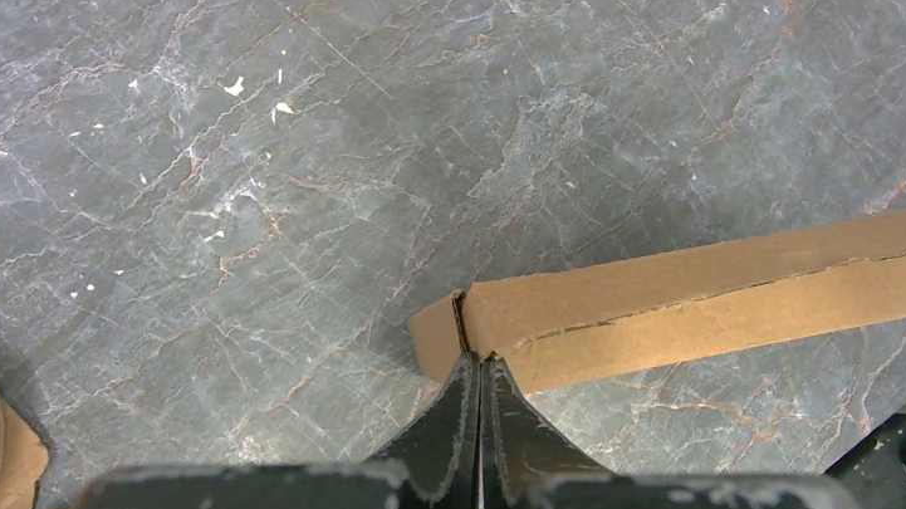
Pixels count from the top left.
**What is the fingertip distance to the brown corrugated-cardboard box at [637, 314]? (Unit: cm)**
about 4.6 cm

